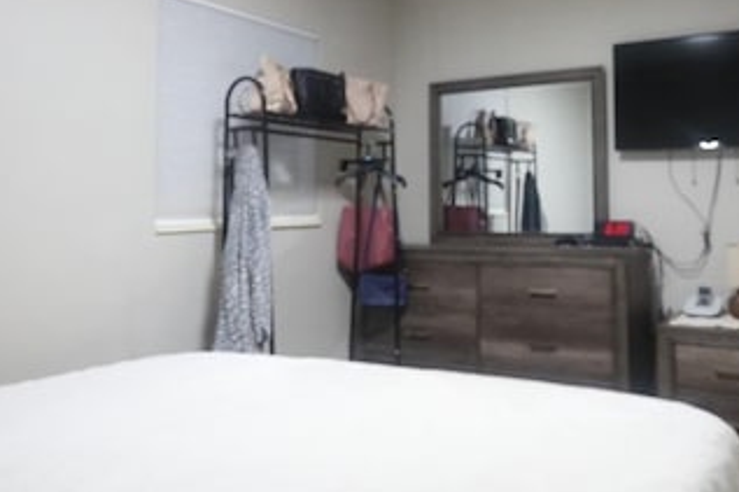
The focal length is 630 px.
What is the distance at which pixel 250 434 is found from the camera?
132 centimetres

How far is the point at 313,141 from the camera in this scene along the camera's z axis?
347 cm

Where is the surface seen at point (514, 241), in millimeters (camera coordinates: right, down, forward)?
(820, -29, 3483)

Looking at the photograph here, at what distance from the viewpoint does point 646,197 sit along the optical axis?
3054 millimetres

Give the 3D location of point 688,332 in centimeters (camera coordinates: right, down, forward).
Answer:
(138, 38, 257)

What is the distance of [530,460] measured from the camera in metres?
1.06

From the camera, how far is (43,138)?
2434 mm

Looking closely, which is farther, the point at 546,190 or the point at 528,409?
the point at 546,190

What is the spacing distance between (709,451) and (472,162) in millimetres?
2727

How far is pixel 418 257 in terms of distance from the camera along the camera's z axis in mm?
3392

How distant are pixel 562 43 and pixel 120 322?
247 centimetres

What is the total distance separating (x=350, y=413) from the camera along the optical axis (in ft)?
4.64

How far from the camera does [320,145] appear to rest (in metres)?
3.52

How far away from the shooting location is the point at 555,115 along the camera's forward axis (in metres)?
3.31

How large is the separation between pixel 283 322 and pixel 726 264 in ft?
7.11

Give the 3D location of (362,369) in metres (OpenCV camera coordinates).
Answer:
(0.00, 0.33, 1.84)

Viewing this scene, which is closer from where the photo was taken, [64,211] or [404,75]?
[64,211]

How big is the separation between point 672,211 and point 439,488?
8.20ft

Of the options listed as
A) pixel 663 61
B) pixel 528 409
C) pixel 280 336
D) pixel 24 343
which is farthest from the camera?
pixel 280 336

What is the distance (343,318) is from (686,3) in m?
2.50

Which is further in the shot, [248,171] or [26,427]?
[248,171]

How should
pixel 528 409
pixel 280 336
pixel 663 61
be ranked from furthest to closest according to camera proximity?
pixel 280 336 → pixel 663 61 → pixel 528 409

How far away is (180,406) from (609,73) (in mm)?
2596
